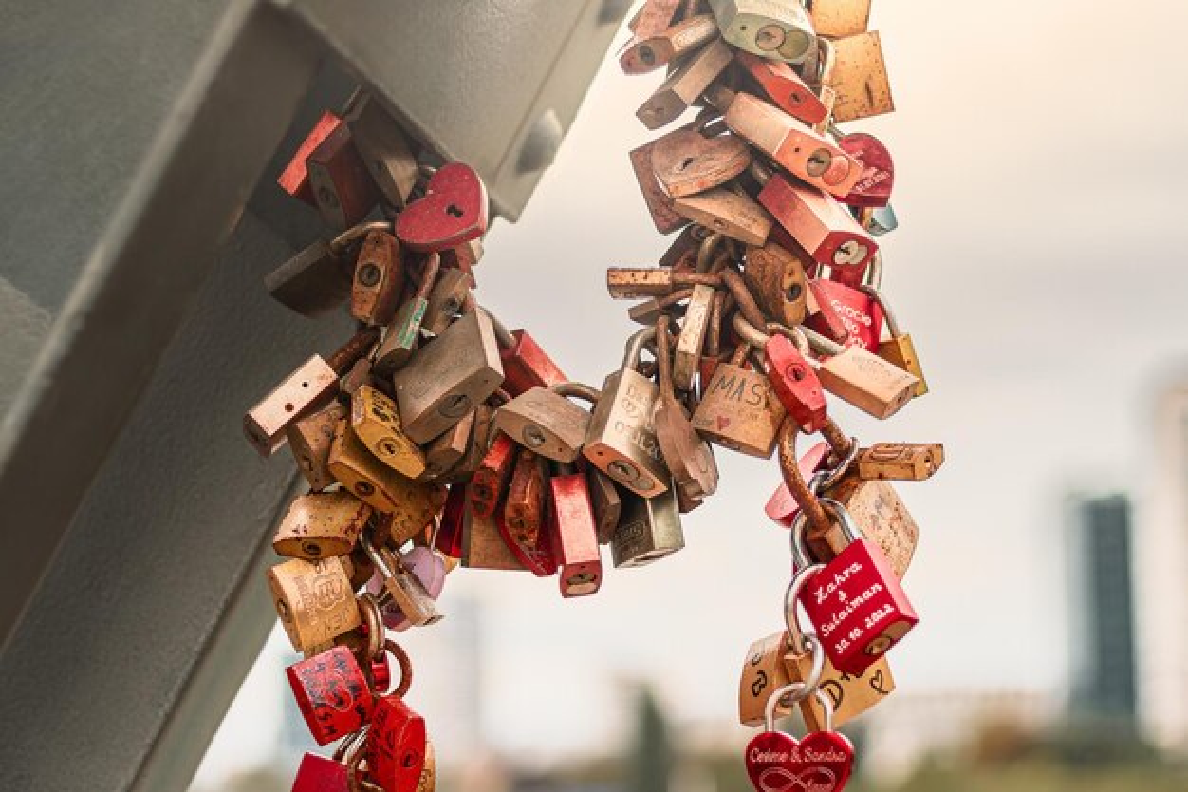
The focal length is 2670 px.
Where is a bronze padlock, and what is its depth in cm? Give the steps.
Pixel: (448, 377)
Edge pixels: (405, 432), (490, 320)
Size in pixels = √((490 − 405)² + (432 − 320)²) = 141 px
Real size ≈ 5.5 cm
Depth = focal length × real size / size in pixels = 2670 × 5.5 / 141 = 104.1 cm
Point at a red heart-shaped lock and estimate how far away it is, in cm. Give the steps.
Pixel: (445, 211)
Edge pixels: (407, 245), (481, 179)
Size in pixels = √((481 − 407)² + (245 − 179)²) = 99 px
Real size ≈ 4.0 cm
Depth = focal length × real size / size in pixels = 2670 × 4.0 / 99 = 107.9 cm
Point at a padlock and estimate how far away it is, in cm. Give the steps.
Pixel: (680, 432)
Edge pixels: (657, 321), (699, 498)
Size in pixels = √((699 − 657)² + (498 − 321)²) = 182 px
Real size ≈ 7.0 cm
Depth = focal length × real size / size in pixels = 2670 × 7.0 / 182 = 102.7 cm
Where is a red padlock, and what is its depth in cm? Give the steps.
Pixel: (853, 597)
Edge pixels: (822, 498), (873, 661)
Size in pixels = √((873 − 822)² + (661 − 498)²) = 171 px
Real size ≈ 6.4 cm
Depth = focal length × real size / size in pixels = 2670 × 6.4 / 171 = 99.9 cm
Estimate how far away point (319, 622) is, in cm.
102.7
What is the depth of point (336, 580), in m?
1.037
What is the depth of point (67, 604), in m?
1.136
